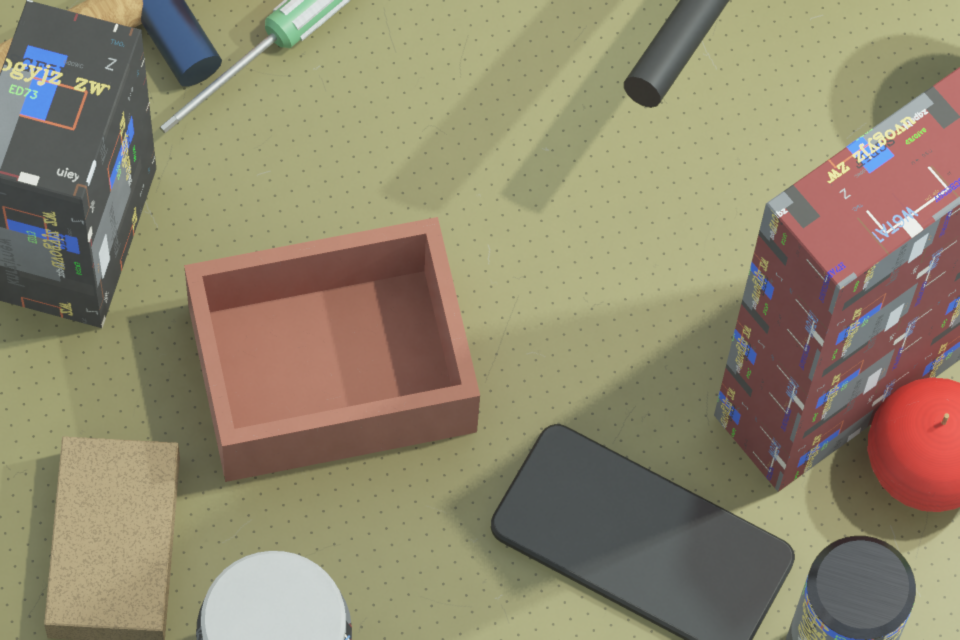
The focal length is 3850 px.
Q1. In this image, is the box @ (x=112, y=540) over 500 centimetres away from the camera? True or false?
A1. false

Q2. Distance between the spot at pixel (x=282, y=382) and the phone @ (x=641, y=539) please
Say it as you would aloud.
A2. twenty-one centimetres

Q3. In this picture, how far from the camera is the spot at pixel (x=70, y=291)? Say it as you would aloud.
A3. two hundred one centimetres

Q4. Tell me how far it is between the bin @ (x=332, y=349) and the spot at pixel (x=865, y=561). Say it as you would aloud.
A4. thirty-three centimetres

